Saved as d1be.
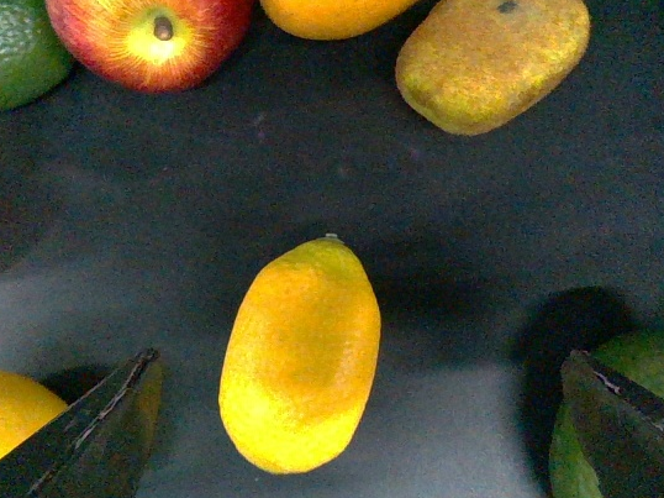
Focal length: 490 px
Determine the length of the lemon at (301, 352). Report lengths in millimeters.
85
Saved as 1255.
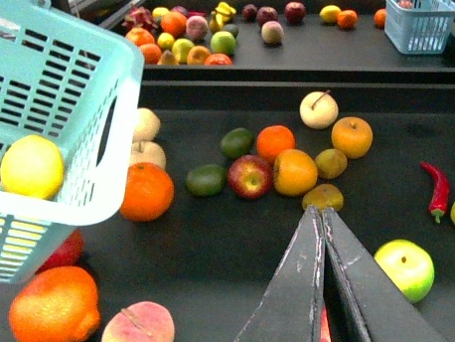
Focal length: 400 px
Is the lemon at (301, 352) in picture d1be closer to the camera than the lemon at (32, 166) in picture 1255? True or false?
true
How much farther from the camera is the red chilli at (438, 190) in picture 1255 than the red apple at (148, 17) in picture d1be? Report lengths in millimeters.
536
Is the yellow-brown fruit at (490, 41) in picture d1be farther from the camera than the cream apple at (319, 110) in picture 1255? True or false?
false
